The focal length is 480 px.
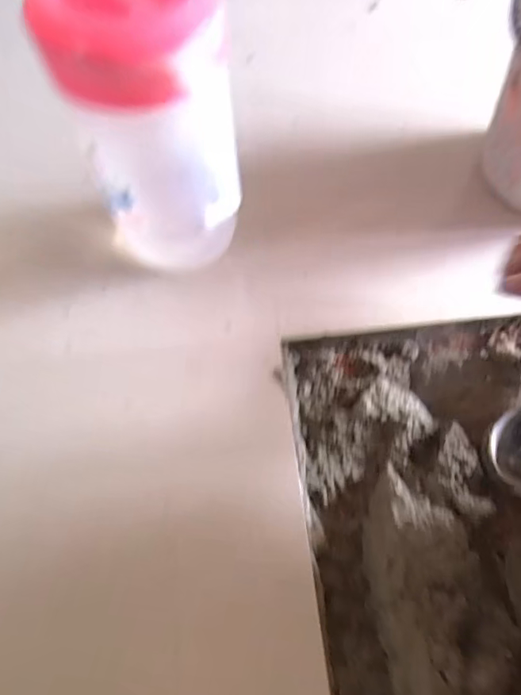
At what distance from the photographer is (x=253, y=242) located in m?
0.62

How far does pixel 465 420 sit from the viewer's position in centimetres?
53.0

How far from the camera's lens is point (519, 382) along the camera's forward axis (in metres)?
0.54

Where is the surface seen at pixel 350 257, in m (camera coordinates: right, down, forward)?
(0.115, -0.110, 0.615)

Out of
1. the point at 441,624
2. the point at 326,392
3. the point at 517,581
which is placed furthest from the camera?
the point at 326,392

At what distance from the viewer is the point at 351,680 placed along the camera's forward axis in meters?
0.40

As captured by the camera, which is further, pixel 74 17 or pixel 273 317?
pixel 273 317

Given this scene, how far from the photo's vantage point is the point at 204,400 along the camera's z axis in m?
0.53

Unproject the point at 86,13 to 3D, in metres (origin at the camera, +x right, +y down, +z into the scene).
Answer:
(-0.130, -0.250, 0.409)

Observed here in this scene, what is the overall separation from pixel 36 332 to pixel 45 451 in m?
0.14

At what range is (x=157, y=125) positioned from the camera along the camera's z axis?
458 mm

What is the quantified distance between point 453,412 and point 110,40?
47.0 centimetres

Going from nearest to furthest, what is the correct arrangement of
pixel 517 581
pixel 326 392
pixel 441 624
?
1. pixel 441 624
2. pixel 517 581
3. pixel 326 392

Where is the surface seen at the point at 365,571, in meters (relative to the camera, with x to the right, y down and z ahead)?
(0.104, 0.222, 0.446)

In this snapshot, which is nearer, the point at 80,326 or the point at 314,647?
the point at 314,647

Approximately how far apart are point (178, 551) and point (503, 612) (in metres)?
0.33

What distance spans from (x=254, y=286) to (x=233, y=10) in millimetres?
693

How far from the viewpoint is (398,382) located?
1.830 ft

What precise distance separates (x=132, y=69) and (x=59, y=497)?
1.309 feet

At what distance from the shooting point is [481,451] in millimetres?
505

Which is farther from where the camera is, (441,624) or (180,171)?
(180,171)

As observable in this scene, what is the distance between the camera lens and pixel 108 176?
1.665 feet

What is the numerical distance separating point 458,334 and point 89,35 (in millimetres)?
460
